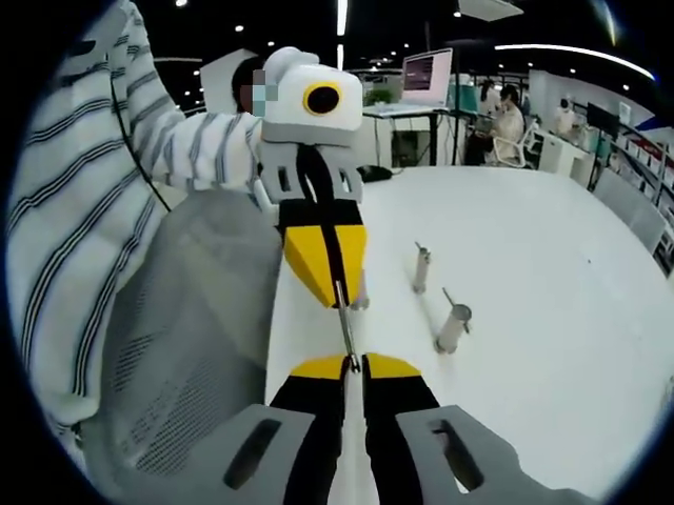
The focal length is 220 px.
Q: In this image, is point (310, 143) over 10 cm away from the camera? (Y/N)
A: Y.
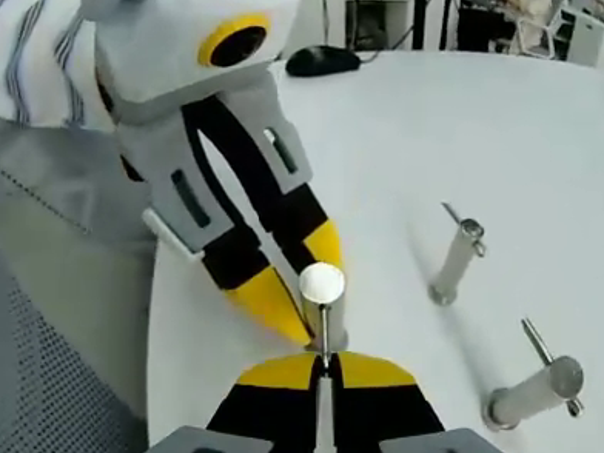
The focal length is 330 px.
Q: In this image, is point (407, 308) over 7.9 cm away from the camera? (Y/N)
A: Y.
